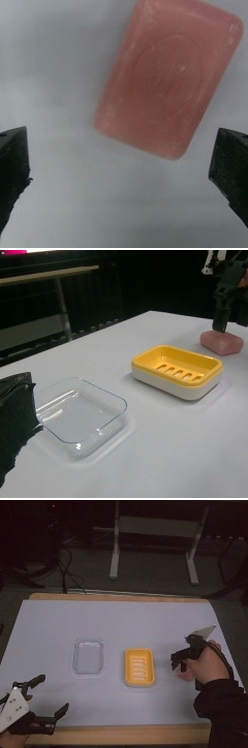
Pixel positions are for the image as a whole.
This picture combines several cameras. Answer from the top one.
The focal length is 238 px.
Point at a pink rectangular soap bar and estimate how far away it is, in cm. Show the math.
Position in the image: (169, 76)
Endpoints: (118, 54), (214, 92)
Size in the image = √((214 − 118)² + (92 − 54)²) = 103 px
Real size ≈ 5.1 cm
Distance = focal length × real size ÷ size in the image = 238 × 5.1 ÷ 103 = 11.8 cm
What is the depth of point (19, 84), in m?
0.15
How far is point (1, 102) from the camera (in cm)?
15.7
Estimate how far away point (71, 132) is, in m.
0.16
